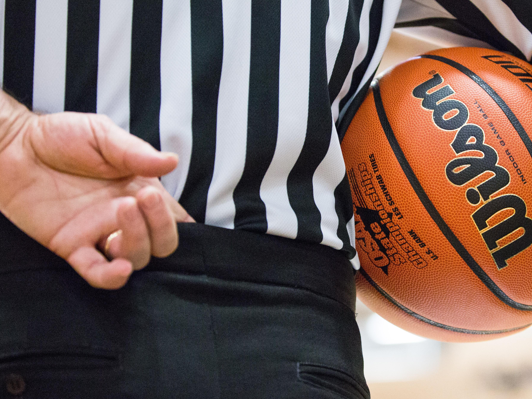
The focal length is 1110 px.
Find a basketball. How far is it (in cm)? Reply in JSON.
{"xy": [470, 194], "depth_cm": 89.8}
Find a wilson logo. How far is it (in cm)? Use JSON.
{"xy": [478, 169], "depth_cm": 90.1}
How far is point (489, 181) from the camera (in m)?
0.898
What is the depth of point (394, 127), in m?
0.932
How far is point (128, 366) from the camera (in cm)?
71.5
